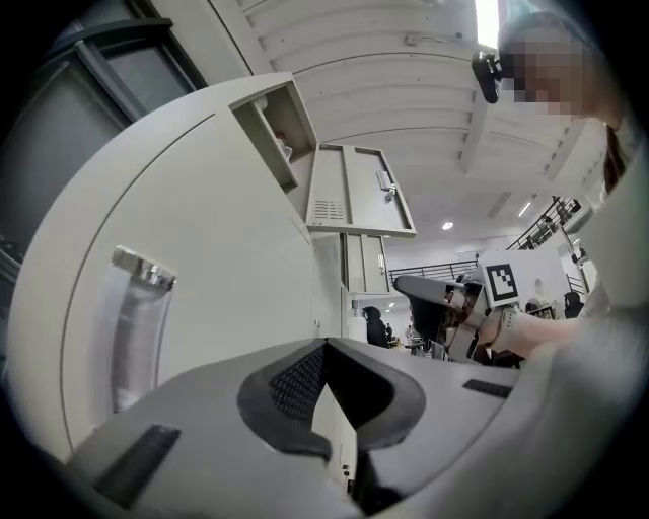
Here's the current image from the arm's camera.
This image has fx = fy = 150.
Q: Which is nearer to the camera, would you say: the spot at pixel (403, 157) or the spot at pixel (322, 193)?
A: The spot at pixel (322, 193)
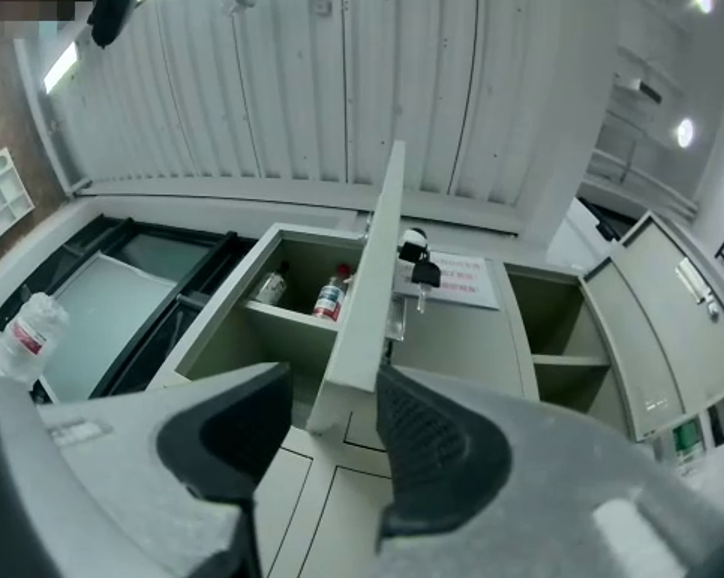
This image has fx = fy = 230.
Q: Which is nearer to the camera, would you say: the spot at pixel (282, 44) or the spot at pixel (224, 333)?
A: The spot at pixel (224, 333)
